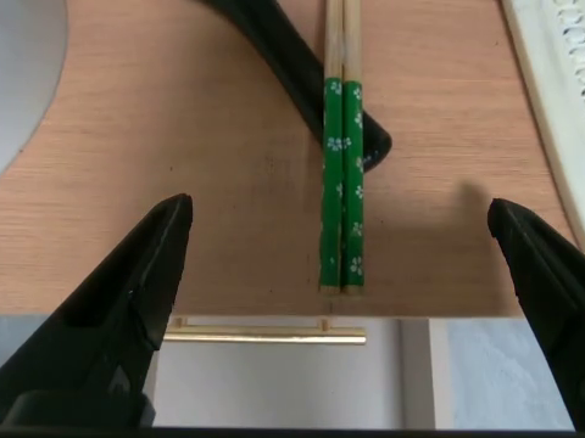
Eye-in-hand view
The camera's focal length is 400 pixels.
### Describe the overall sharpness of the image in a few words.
Slightly soft and grainy

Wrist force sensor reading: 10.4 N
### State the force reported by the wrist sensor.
The wrist sensor reports a force of 10.4 N.

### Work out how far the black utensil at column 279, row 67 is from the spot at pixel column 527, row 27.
10.2 cm

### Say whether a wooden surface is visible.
Yes, it is visible

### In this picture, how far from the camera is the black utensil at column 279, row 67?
14.6 cm

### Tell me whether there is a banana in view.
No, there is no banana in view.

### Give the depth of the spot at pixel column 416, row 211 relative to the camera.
14.0 cm

